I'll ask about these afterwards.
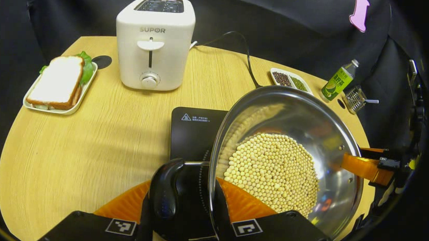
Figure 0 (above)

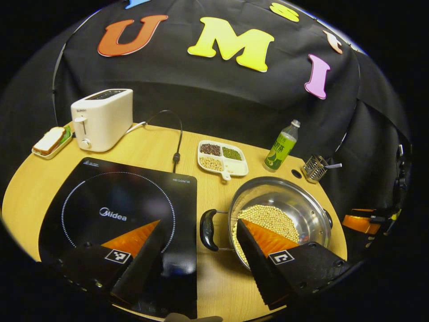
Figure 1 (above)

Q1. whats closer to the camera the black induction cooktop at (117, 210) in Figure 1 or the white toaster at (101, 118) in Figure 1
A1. The nearer to the camera, of the black induction cooktop at (117, 210) in Figure 1 and the white toaster at (101, 118) in Figure 1, is the black induction cooktop.

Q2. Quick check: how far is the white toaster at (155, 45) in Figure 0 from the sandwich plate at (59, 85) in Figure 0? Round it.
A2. The white toaster at (155, 45) in Figure 0 and the sandwich plate at (59, 85) in Figure 0 are 7 inches apart.

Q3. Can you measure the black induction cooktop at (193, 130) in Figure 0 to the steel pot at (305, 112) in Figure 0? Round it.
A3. Going straight from the black induction cooktop at (193, 130) in Figure 0 to the steel pot at (305, 112) in Figure 0 covers 7 inches.

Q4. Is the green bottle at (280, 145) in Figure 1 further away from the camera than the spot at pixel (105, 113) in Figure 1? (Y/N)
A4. Y

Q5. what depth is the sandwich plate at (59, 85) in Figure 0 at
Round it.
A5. In camera coordinates, the sandwich plate at (59, 85) in Figure 0 has a depth of 7 inches.

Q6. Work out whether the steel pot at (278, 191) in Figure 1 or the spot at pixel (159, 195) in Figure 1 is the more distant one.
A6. Comparing the spot at pixel (159, 195) in Figure 1 and the steel pot at (278, 191) in Figure 1, the more distant object is the steel pot at (278, 191) in Figure 1.

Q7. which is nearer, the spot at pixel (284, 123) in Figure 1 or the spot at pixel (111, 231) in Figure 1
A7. Of the spot at pixel (284, 123) in Figure 1 and the spot at pixel (111, 231) in Figure 1, the one in front from the camera's view is the spot at pixel (111, 231) in Figure 1.

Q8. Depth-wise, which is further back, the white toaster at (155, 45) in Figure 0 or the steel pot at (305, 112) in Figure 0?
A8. Seen from the camera, of the white toaster at (155, 45) in Figure 0 and the steel pot at (305, 112) in Figure 0 the further one is the steel pot.

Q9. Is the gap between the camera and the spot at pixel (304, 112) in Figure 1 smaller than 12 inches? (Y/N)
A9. N

